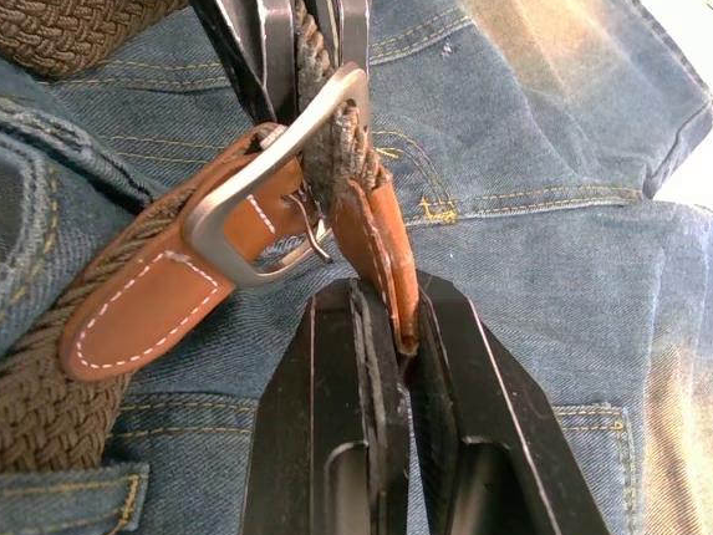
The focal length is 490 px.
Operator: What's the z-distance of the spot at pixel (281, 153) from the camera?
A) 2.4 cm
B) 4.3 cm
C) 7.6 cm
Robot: C
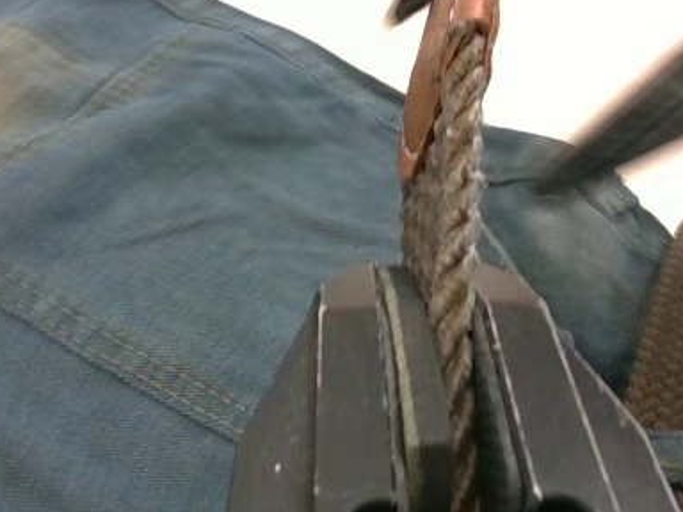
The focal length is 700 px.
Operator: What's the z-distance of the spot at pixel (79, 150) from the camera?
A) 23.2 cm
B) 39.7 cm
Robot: A
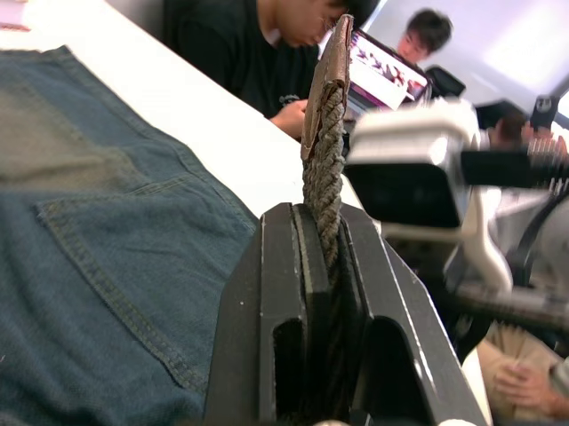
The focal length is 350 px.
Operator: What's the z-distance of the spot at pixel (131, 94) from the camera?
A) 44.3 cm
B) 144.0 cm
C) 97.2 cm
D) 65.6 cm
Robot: A
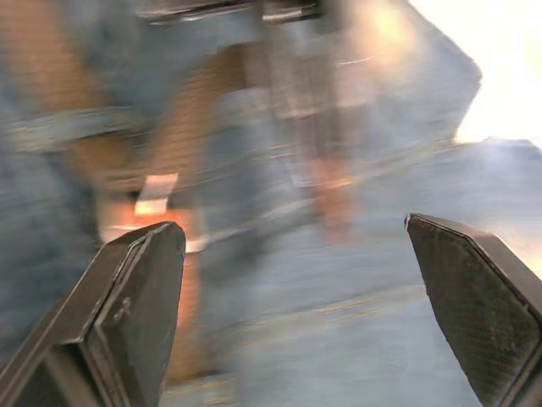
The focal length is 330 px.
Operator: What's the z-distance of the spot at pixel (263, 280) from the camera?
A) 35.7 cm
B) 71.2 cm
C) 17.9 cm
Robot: C
